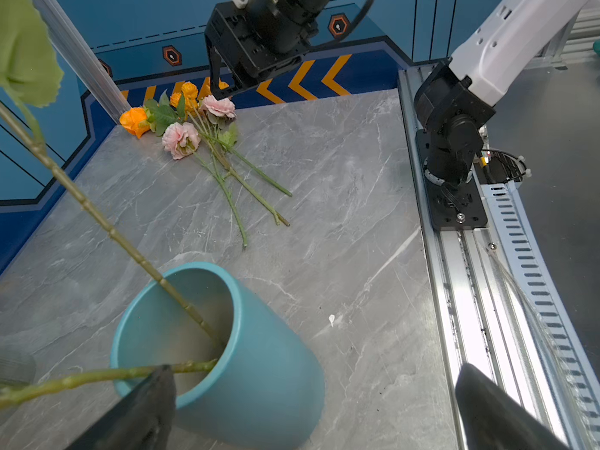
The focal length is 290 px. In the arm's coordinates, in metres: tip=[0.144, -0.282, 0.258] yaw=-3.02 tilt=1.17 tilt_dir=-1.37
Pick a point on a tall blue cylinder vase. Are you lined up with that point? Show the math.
Tall blue cylinder vase: pixel (256, 402)
Where the gripper would land, going straight down: (363, 445)
Offset right in the image ≈ -0.051 m
Offset up in the image ≈ 0.010 m
Image right, in the arm's axes = (cos(yaw), sin(yaw)) = (cos(-3.02), sin(-3.02)) = (-0.993, -0.121)
Image up, in the arm's axes = (-sin(yaw), cos(yaw)) = (0.121, -0.993)
Move = offset right × image right + offset up × image up = -0.051 × (-0.993, -0.121) + 0.010 × (0.121, -0.993) = (0.052, -0.004) m
Target = tip + move = (0.144, -0.282) + (0.052, -0.004) = (0.196, -0.286) m
Length of the move = √(0.052² + (-0.004)²) = 0.052 m
Lined up (within 0.02 m)? 0.052 ≥ 0.02, so no
